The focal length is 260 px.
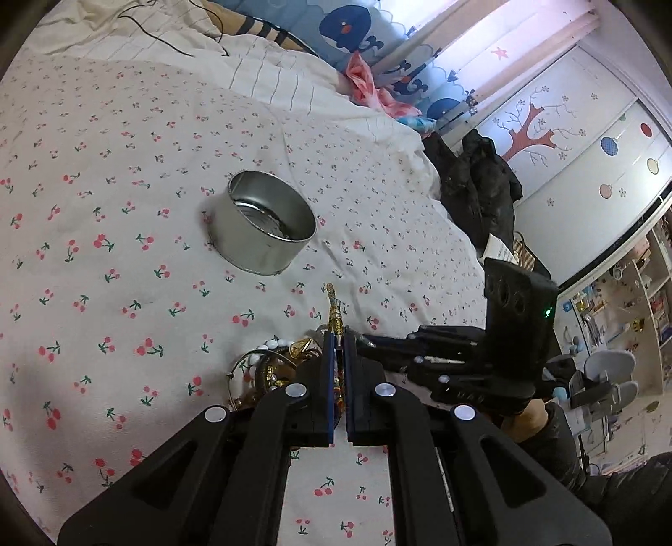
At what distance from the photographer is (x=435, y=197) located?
89.7 cm

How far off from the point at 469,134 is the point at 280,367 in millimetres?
1239

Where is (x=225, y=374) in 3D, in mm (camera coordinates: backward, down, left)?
(-163, 72, 77)

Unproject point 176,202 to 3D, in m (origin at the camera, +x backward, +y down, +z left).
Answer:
(-0.207, -0.068, 0.150)

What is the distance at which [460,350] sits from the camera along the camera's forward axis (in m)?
0.209

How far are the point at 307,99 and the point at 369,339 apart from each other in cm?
62.3

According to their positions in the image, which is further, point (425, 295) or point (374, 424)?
point (425, 295)

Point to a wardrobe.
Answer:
[588, 139]

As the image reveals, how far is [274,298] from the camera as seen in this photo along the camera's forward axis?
0.228m

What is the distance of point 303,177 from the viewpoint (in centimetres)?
37.7

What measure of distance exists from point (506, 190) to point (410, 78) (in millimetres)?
702

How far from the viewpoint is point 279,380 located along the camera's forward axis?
17.8 centimetres

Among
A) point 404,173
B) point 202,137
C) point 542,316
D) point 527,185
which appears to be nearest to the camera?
point 542,316

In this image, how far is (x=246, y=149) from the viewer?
1.085ft

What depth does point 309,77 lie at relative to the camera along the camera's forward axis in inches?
27.44

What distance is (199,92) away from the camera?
1.029ft

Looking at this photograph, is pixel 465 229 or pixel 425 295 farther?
pixel 465 229

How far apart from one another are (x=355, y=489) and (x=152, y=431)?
0.506ft
